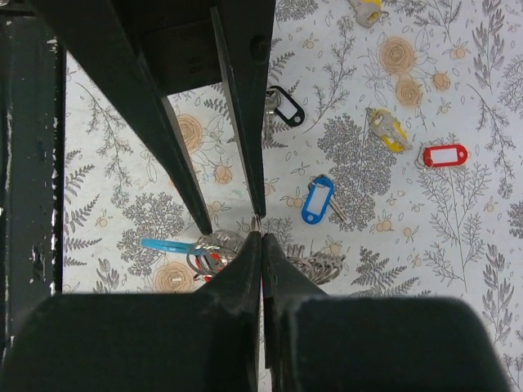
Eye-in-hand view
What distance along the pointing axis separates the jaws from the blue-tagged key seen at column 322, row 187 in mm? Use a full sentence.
The axial distance from the jaws to the blue-tagged key seen at column 322, row 187 is 132 millimeters.

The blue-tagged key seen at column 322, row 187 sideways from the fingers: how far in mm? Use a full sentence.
The side-to-side move that centers the gripper on the blue-tagged key seen at column 322, row 187 is 58 millimeters right.

